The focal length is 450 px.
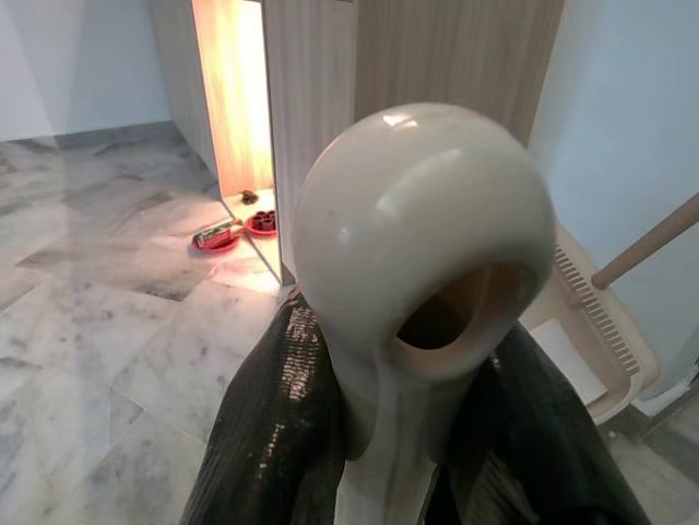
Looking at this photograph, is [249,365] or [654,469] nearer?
[249,365]

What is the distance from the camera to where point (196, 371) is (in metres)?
1.075

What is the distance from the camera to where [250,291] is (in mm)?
1330

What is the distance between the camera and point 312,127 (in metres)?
0.892

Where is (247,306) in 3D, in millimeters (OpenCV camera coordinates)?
(-305, 129, 1273)

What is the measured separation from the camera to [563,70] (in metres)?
0.894

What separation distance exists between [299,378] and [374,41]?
745 mm

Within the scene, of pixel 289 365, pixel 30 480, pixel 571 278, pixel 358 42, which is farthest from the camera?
pixel 30 480

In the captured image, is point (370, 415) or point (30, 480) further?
point (30, 480)

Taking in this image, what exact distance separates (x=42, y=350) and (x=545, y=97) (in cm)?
133.4

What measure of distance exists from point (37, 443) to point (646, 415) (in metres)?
1.257

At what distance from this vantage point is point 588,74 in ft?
2.807

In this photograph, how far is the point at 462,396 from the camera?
6.6 cm

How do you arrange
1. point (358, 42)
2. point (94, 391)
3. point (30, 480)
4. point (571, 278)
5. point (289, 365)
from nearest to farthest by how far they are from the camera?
1. point (289, 365)
2. point (571, 278)
3. point (358, 42)
4. point (30, 480)
5. point (94, 391)

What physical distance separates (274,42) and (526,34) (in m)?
0.508

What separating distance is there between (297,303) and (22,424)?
3.827ft

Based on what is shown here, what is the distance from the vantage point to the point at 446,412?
65 millimetres

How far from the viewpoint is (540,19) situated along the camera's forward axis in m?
0.844

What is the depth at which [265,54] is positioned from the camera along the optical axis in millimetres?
997

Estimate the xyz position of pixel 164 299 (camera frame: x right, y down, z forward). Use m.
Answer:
(-0.551, 0.109, 1.290)

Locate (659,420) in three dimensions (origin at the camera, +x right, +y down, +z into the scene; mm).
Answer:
(670, 349, 975)

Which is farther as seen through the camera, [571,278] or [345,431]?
[571,278]

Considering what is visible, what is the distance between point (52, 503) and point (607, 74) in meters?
1.300
